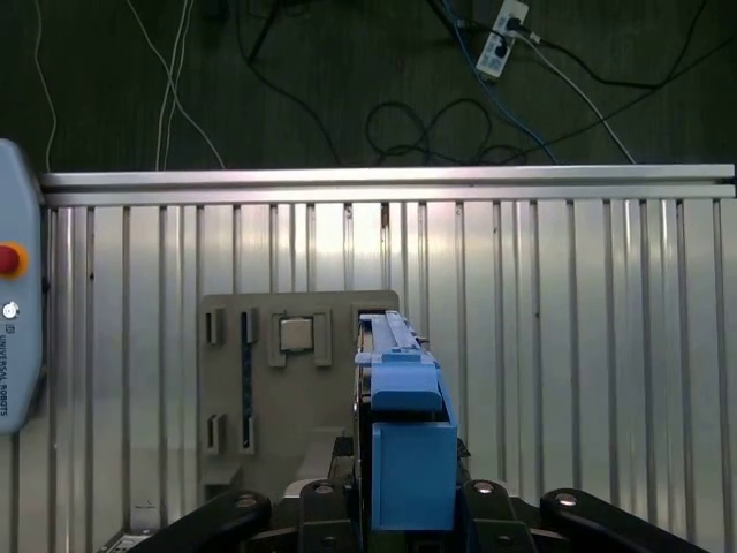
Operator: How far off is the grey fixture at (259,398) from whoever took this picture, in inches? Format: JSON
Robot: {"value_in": 19}
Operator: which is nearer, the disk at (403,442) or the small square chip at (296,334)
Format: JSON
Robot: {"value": "disk"}
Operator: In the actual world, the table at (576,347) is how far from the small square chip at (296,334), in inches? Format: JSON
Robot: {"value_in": 12}
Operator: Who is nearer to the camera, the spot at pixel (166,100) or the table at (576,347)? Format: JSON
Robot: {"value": "table at (576,347)"}
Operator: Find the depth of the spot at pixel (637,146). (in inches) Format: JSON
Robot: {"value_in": 53}
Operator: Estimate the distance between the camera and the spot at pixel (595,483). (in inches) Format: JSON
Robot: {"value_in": 19}
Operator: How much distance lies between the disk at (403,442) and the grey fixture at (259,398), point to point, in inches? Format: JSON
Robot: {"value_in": 16}
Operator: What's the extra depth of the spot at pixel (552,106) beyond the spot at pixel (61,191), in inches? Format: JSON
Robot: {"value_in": 33}
